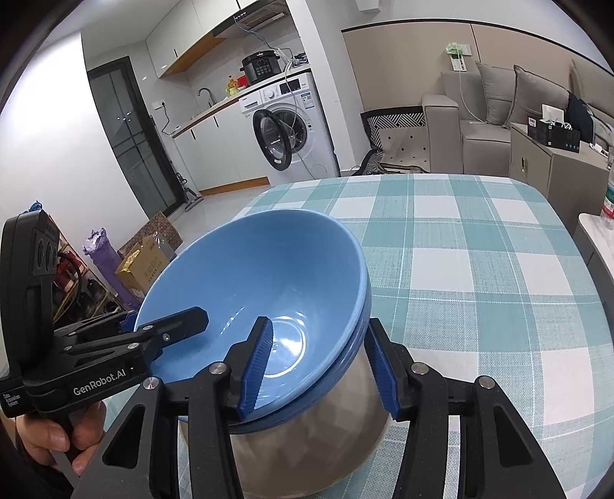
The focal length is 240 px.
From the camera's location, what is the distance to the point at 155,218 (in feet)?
4.824

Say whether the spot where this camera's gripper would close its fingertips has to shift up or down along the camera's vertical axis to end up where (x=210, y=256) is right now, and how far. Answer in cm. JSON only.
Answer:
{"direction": "up", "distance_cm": 4.5}

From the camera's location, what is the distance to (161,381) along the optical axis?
0.063 meters

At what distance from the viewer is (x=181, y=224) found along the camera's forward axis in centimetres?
205.8

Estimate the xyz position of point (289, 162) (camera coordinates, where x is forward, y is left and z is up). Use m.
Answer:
(1.431, 0.187, 0.675)

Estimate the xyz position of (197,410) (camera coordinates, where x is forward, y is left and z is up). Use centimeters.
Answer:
(5.3, 3.6, -4.3)

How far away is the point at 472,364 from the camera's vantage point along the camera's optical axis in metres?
0.164

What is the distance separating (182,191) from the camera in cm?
228.9

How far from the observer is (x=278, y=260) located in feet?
0.652

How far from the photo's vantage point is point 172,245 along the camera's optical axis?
159.5cm

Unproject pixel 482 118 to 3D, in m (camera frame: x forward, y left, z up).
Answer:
(1.115, -1.172, 1.049)

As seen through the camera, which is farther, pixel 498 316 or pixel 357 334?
pixel 498 316

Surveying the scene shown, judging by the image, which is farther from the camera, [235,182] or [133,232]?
[235,182]

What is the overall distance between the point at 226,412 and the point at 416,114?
205.2cm

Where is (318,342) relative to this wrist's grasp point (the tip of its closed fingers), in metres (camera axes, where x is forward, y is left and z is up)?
(0.033, 0.001, -0.019)

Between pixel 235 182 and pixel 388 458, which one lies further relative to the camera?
pixel 235 182

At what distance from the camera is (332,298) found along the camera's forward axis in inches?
6.49

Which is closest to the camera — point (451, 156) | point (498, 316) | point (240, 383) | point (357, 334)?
point (240, 383)

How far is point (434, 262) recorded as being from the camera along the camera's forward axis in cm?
26.7

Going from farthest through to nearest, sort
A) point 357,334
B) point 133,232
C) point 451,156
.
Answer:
point 133,232 > point 451,156 > point 357,334

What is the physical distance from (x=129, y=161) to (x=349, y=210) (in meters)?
2.539

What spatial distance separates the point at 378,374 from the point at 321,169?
5.549 ft

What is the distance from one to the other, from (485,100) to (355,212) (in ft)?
5.400

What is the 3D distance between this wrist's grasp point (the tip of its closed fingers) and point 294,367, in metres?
0.052

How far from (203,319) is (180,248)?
5.901 feet

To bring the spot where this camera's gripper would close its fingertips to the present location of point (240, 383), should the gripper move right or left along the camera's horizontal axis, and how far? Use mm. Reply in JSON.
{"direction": "left", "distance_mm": 27}

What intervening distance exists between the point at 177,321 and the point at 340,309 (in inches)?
4.42
